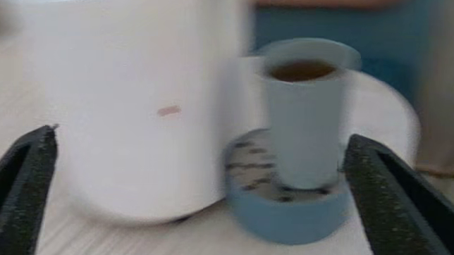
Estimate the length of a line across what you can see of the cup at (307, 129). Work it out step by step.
Real size: about 13.3 cm
Edges: (306, 189), (311, 39)
Size in the image = sqrt((311 - 306)^2 + (189 - 39)^2) = 150 px
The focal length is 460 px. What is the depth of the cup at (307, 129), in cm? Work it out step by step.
Depth = focal length * real size / size in the image = 460 * 13.3 / 150 = 40.8 cm
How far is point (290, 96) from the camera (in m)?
0.366
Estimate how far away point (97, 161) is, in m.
0.463
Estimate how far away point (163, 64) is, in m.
0.371
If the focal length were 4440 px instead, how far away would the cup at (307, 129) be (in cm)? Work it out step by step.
Depth = focal length * real size / size in the image = 4440 * 13.3 / 150 = 393.7 cm
